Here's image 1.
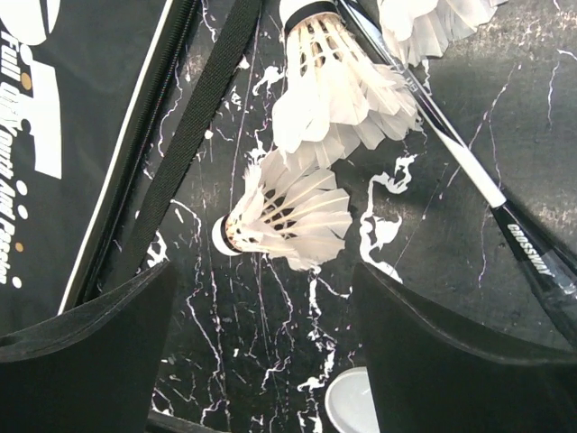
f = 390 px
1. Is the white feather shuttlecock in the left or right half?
right
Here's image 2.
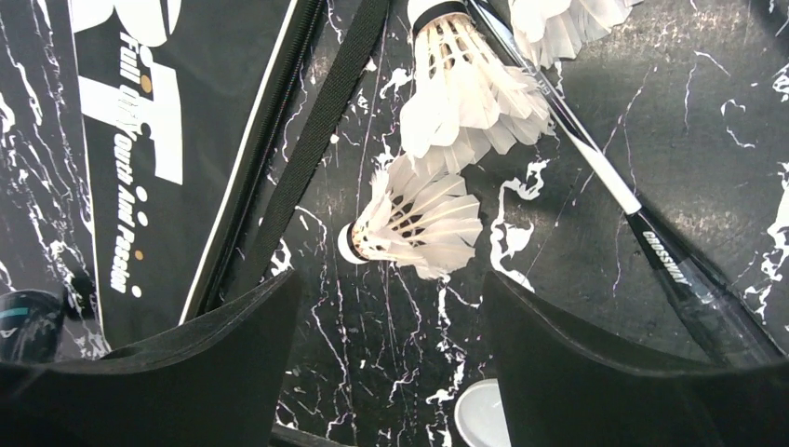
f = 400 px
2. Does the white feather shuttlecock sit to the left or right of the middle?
right
